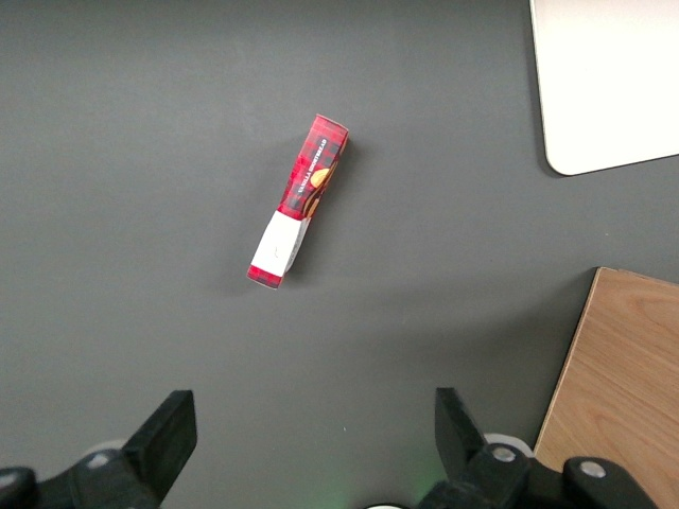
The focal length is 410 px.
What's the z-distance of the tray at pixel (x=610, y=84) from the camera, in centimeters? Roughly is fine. That's 55 centimeters.
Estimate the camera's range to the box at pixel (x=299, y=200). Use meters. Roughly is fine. I'd say 0.48 meters.
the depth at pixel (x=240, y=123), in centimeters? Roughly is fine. Around 56 centimeters.
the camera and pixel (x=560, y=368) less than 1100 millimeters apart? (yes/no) Yes
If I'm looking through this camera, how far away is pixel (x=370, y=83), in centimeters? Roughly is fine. That's 55 centimeters.
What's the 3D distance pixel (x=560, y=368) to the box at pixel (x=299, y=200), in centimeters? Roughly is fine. The distance is about 48 centimeters.
